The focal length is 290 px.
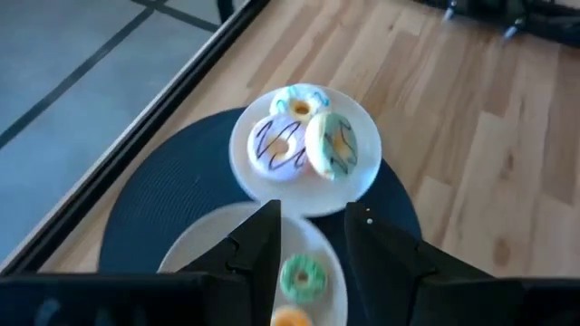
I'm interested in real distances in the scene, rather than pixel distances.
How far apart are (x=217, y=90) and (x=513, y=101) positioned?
437 mm

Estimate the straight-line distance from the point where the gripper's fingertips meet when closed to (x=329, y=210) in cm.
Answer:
23.5

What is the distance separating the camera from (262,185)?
371mm

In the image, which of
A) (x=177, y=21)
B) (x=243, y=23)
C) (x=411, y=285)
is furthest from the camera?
(x=177, y=21)

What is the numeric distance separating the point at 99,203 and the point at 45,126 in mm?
1663

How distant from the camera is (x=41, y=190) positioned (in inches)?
55.71

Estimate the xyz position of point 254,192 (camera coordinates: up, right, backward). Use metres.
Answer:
(-0.032, -0.047, -0.362)

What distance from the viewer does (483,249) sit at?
333 millimetres

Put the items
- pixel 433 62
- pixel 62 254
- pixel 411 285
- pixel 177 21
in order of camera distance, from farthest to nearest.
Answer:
pixel 177 21 > pixel 433 62 > pixel 62 254 > pixel 411 285

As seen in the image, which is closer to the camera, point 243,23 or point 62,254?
point 62,254

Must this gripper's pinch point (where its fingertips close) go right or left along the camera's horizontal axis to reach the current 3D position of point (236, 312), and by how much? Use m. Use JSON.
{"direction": "left", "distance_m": 0.019}

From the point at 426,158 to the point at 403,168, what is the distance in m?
0.04

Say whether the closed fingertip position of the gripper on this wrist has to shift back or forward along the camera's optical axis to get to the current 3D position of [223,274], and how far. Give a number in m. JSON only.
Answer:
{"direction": "back", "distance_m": 0.054}

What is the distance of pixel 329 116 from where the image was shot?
33.4 centimetres

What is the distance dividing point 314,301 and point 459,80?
1.265 feet

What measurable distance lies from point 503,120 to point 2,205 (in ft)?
6.42

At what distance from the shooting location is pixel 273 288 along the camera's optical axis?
0.09 metres

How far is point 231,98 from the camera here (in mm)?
439

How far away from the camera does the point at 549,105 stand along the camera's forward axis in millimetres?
419

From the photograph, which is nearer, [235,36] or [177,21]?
[235,36]

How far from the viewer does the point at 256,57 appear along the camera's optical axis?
476 millimetres

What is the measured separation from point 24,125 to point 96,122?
1.320 ft

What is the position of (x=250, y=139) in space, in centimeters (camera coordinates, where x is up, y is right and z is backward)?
(3.2, -5.1, -36.0)

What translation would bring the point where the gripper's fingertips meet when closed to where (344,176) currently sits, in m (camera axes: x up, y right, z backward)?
(0.008, 0.049, -0.224)

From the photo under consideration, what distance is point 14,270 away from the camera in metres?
0.33

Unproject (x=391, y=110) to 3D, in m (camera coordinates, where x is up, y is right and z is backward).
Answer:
(0.081, 0.144, -0.423)

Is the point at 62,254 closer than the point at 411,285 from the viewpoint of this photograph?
No
